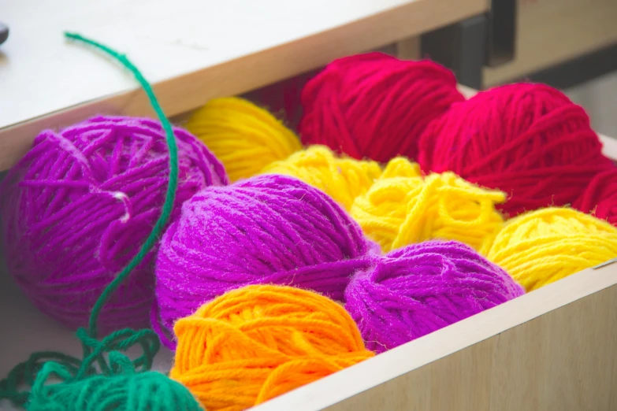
Judging from the image, how far is the surface at (436,275) from the ball of yarn at (254,246)?
[A] 3.0 inches
[B] 2.1 inches
[C] 6.5 inches
[D] 4.4 inches
[A] 3.0 inches

whether the red yarn ball at (374,105) is farther from the viewer than the ball of yarn at (254,246)
[A] Yes
[B] No
[A] Yes

Please tell me whether the surface at (168,49) or the surface at (88,132) is farther from the camera.
[A] the surface at (88,132)
[B] the surface at (168,49)
[B] the surface at (168,49)

Distance of the red yarn ball at (374,105) relative to the yellow yarn ball at (426,208)?
[A] 3.6 inches
[B] 22.2 inches
[C] 12.1 inches
[D] 6.6 inches
[A] 3.6 inches

What's the spatial distance between the surface at (88,132) and the surface at (168,49)?
[A] 1.1 inches
[B] 3.9 inches
[C] 0.5 inches
[D] 2.0 inches
[B] 3.9 inches

Does the yellow yarn ball at (426,208) lie beyond 11 inches of the camera?
[A] No
[B] Yes
[B] Yes

